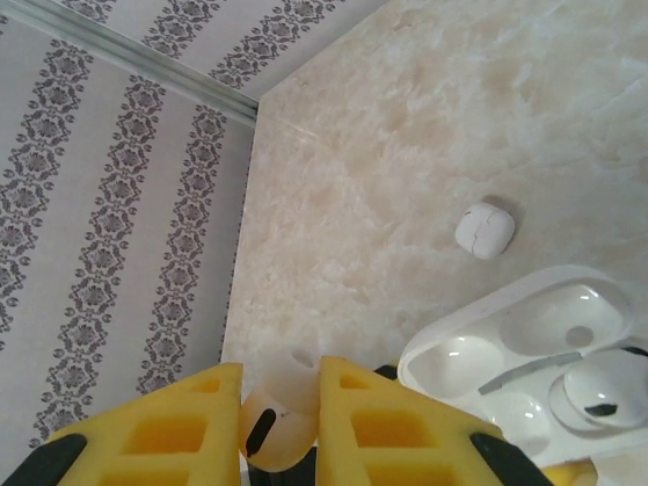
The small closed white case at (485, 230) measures 0.044 metres across.
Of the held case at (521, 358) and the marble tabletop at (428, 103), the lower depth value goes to the held case.
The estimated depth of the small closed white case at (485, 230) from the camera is 0.386 metres.
